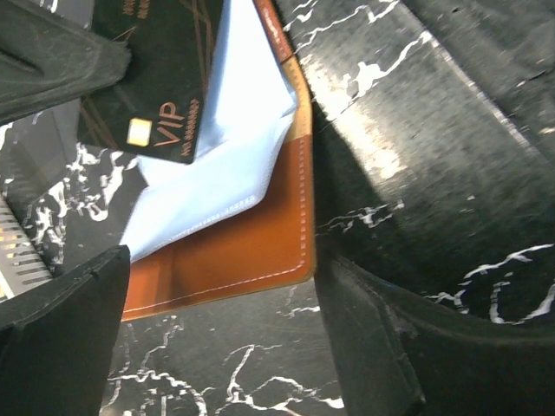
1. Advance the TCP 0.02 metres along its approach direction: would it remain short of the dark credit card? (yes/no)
yes
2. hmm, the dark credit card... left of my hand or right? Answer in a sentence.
Measured against the claw, the dark credit card lies left.
